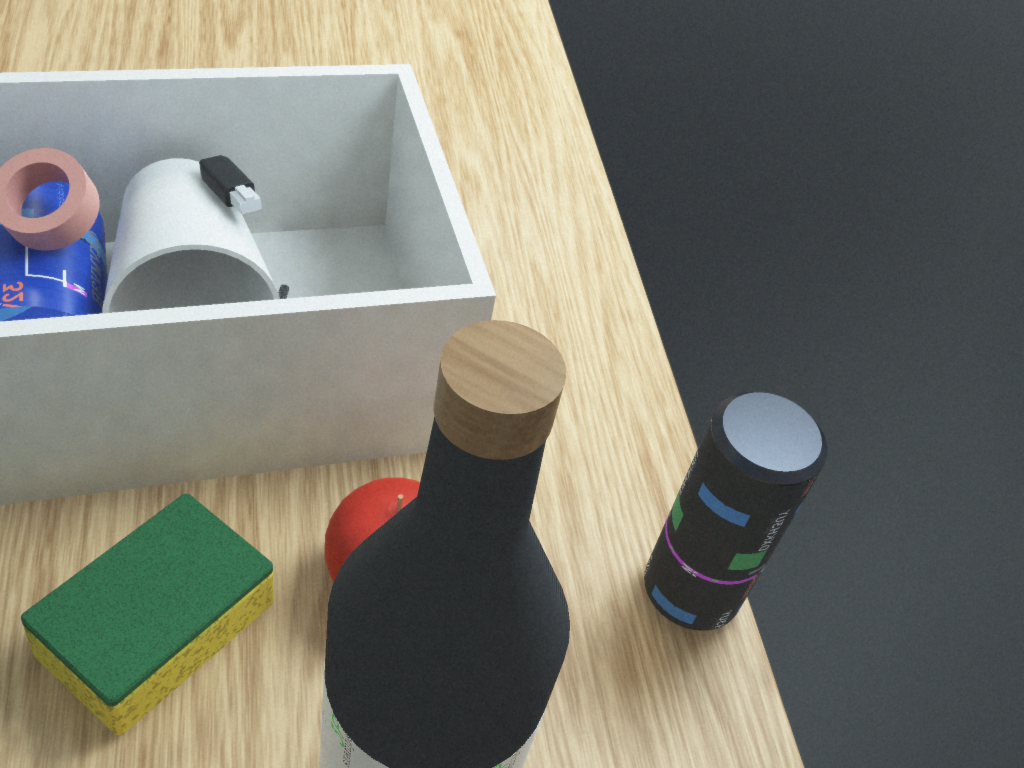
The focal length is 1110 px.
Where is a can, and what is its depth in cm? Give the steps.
Location: (733, 508)
Endpoints: (683, 482), (779, 539)
Apparent span = √((779 − 683)² + (539 − 482)²) = 112 px
Real span ≈ 5.1 cm
Depth = focal length × real span ÷ apparent span = 1110 × 5.1 ÷ 112 = 50.5 cm
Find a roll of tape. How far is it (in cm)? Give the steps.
Location: (35, 175)
Endpoints: (50, 148), (50, 249)
Apparent span = 249 − 148 = 101 px
Real span ≈ 5.2 cm
Depth = focal length × real span ÷ apparent span = 1110 × 5.2 ÷ 101 = 57.1 cm
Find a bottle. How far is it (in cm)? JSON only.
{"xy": [455, 580], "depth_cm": 29.9}
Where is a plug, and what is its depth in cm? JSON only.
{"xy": [229, 184], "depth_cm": 59.8}
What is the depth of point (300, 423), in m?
0.575
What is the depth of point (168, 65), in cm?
83.0
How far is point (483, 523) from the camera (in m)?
0.283
